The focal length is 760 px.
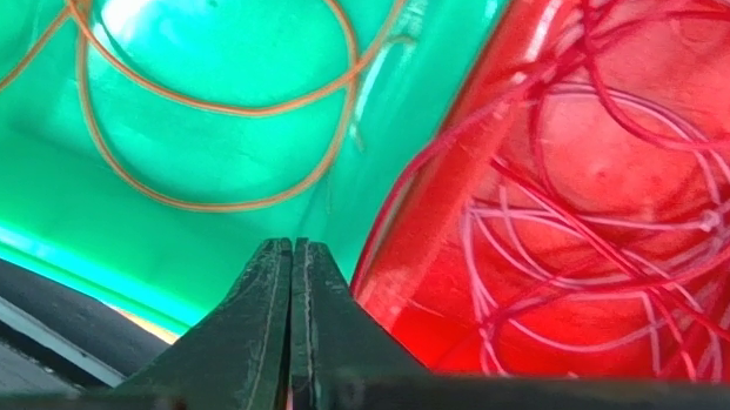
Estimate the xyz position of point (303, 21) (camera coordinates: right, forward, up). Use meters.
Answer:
(-0.018, 0.213, 0.052)

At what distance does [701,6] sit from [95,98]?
0.566 feet

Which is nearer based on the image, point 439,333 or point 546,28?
point 546,28

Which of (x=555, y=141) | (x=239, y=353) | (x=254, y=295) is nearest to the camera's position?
(x=239, y=353)

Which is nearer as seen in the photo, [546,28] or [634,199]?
[546,28]

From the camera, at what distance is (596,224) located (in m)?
0.23

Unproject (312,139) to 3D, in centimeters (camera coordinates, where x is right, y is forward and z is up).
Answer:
(-1.7, 22.8, 2.0)

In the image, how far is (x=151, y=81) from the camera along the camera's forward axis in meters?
0.22

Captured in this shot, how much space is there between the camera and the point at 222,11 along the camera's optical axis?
21.3 cm

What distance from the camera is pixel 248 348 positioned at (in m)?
0.09

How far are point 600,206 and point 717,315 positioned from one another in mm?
49

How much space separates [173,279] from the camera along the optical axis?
0.700ft

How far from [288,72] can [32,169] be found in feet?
0.27

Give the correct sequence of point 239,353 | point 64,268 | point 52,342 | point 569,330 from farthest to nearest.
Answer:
1. point 52,342
2. point 569,330
3. point 64,268
4. point 239,353

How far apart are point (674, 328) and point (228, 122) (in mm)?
148

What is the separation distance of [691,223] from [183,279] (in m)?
0.15

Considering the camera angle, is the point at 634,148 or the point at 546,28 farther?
the point at 634,148

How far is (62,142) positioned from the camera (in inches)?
9.13

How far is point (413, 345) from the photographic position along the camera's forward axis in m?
0.25

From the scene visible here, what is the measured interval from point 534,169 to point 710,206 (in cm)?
5.1

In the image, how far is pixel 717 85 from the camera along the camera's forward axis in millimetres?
213

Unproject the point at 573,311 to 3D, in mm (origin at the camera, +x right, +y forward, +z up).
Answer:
(64, 244, -33)

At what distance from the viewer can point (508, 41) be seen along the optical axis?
0.13m
